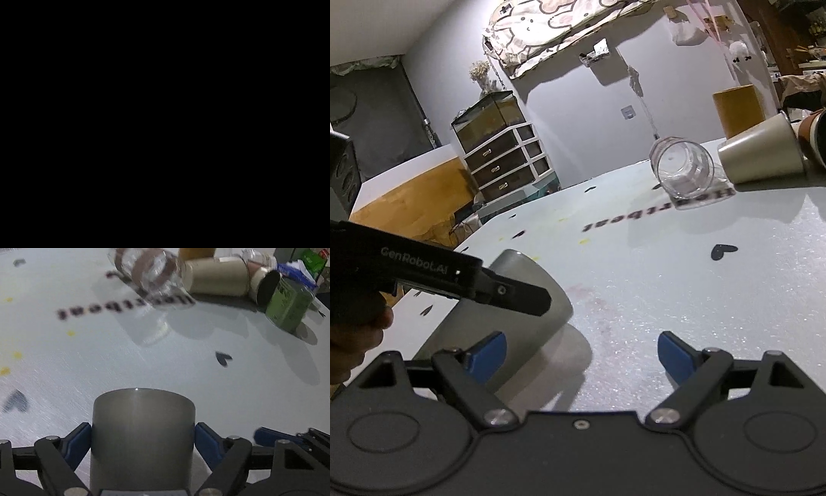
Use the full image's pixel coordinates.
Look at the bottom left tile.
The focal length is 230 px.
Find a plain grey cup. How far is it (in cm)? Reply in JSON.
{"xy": [142, 435], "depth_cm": 11.8}
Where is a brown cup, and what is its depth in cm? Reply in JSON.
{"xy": [263, 285], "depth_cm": 35.1}
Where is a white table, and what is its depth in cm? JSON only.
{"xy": [82, 358], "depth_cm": 25.4}
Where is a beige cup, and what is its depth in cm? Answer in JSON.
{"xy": [217, 277], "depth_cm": 34.3}
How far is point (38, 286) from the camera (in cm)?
34.5
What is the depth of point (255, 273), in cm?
35.5
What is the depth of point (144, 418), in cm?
12.1
